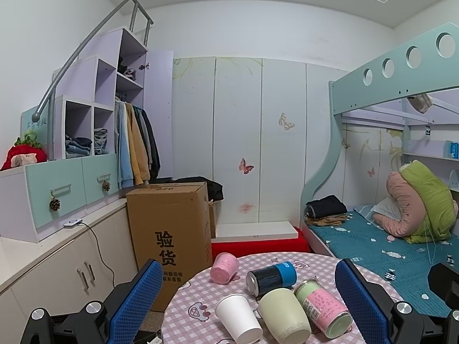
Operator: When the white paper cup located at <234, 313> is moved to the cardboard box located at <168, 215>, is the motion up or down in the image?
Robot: up
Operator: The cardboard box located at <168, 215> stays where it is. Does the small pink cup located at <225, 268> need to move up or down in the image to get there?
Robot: up
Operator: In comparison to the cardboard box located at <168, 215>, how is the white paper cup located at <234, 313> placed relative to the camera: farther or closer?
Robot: closer
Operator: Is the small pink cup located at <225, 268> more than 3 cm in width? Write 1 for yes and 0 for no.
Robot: 1
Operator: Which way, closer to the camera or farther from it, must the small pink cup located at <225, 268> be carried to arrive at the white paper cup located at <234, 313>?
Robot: closer
